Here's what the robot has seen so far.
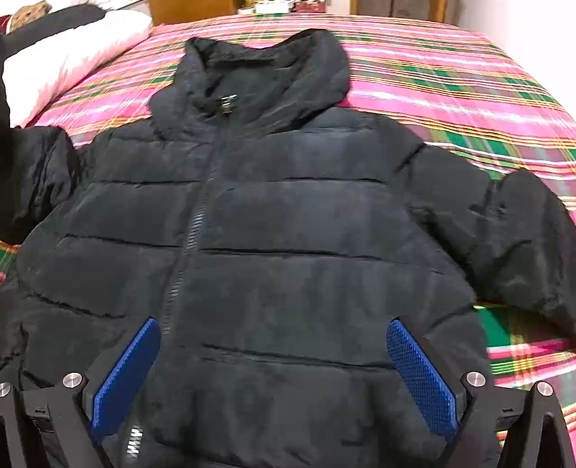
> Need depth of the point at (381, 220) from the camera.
228 mm
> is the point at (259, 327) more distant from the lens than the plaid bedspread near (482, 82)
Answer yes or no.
no
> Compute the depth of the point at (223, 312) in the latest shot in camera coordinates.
190 mm
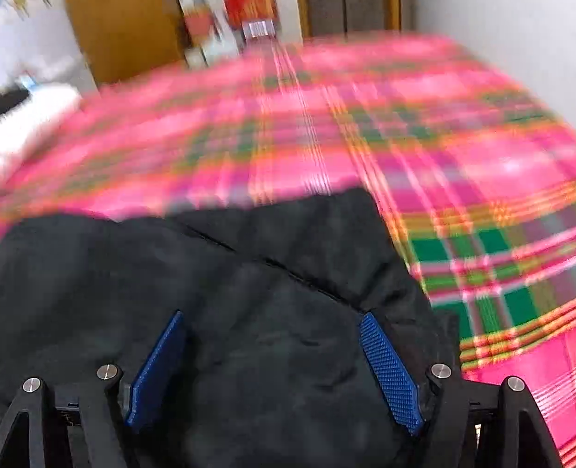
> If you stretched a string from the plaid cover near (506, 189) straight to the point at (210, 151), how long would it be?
413 mm
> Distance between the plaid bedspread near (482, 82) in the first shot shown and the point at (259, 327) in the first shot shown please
675 mm
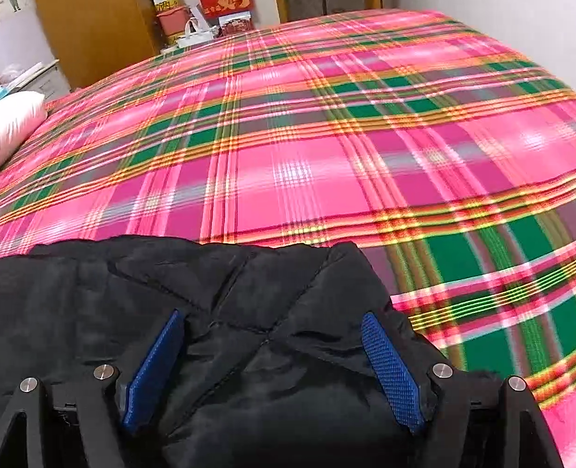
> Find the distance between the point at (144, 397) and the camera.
66 mm
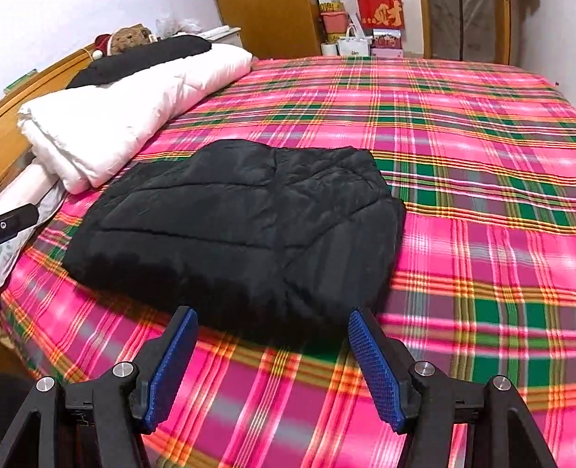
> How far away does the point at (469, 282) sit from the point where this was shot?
301 mm
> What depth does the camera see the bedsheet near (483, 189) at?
403 mm
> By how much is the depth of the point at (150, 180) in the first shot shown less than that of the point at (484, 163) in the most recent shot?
171 mm
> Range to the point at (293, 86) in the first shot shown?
313 mm
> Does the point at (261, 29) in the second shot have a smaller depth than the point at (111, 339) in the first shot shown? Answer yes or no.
no
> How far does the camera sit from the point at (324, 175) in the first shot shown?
263 mm
